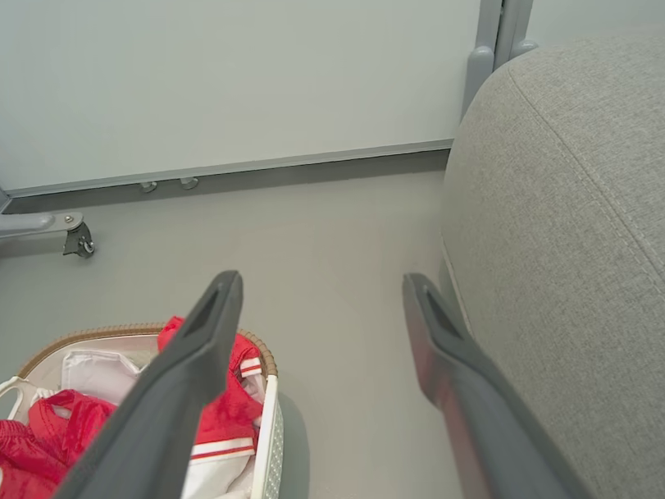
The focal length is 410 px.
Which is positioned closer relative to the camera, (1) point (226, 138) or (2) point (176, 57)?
(2) point (176, 57)

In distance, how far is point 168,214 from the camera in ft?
2.64

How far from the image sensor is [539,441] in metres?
0.07

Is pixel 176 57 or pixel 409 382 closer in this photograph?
pixel 409 382

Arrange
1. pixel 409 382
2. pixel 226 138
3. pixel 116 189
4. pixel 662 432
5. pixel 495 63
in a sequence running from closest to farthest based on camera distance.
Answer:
1. pixel 662 432
2. pixel 409 382
3. pixel 495 63
4. pixel 226 138
5. pixel 116 189

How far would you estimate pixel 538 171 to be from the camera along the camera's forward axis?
0.995 feet

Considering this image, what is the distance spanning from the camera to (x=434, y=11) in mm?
592

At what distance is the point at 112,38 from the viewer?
0.59m

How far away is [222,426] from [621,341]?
31.0 centimetres

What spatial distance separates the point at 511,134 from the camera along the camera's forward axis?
343 mm

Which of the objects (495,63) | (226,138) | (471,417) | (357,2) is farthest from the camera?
(226,138)

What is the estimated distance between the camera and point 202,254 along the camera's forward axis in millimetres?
716

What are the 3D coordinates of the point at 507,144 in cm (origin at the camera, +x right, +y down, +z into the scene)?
(14.5, -8.6, 34.2)

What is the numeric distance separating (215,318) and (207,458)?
1.031 feet

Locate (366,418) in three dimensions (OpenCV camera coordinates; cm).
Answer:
(4.0, 20.6, 49.2)

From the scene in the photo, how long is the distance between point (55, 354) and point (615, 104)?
0.57 metres

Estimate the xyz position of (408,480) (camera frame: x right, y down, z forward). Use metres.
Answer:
(0.083, 0.253, 0.443)

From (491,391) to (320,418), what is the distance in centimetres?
46.5

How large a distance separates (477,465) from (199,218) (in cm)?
78.2

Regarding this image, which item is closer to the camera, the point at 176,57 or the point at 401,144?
the point at 176,57

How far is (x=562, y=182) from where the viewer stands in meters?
0.28

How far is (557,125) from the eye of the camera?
307mm

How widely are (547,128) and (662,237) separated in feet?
0.41
